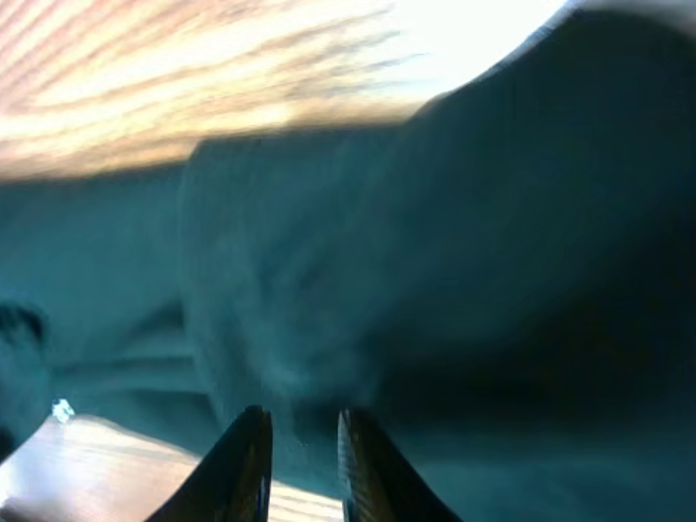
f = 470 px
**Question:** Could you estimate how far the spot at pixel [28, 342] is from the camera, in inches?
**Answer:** 9.1

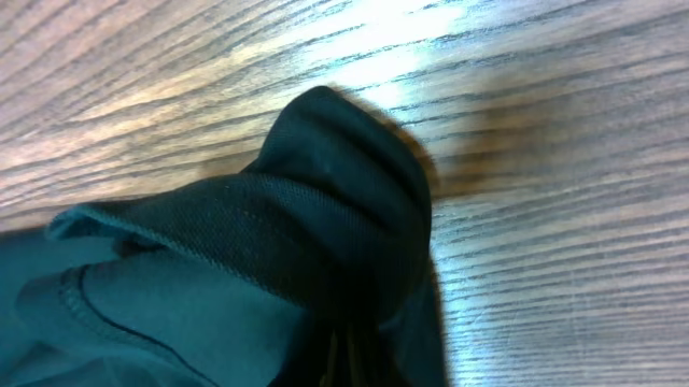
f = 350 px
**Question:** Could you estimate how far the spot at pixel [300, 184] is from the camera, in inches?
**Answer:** 3.8

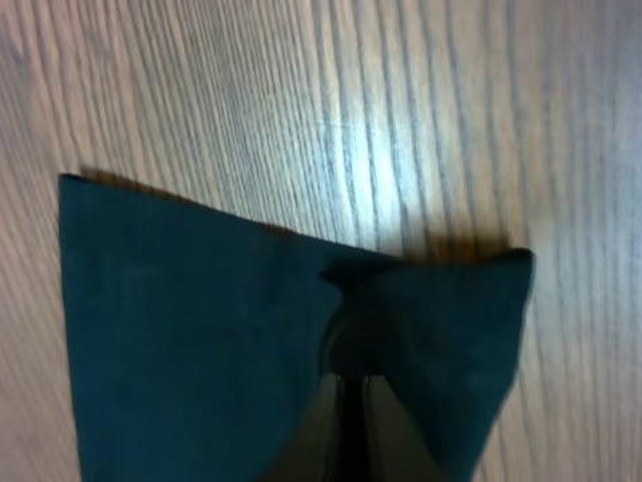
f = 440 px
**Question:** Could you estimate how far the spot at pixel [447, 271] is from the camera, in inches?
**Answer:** 7.1

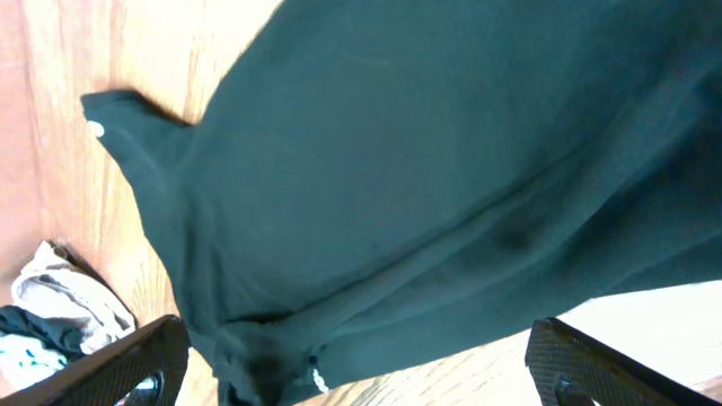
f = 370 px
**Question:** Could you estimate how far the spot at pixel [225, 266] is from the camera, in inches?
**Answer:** 15.4

